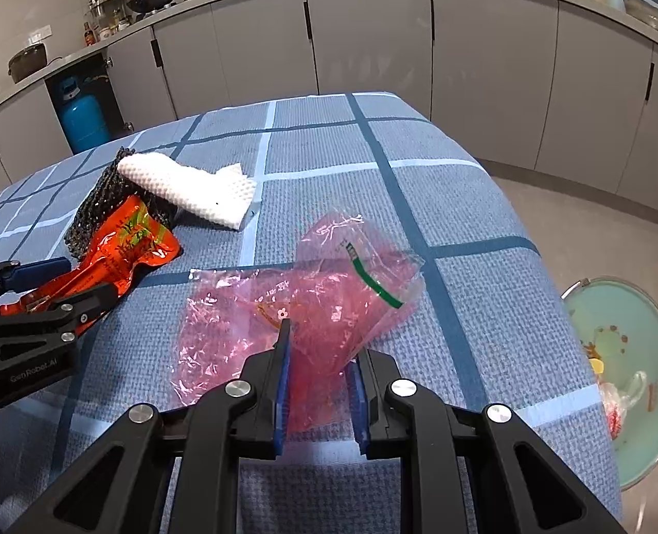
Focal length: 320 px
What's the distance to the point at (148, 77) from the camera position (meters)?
1.254
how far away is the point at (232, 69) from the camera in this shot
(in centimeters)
111.9
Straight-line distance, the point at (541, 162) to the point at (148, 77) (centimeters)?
188.0
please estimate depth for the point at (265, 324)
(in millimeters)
143
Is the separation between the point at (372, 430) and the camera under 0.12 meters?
yes
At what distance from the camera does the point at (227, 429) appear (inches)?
2.5
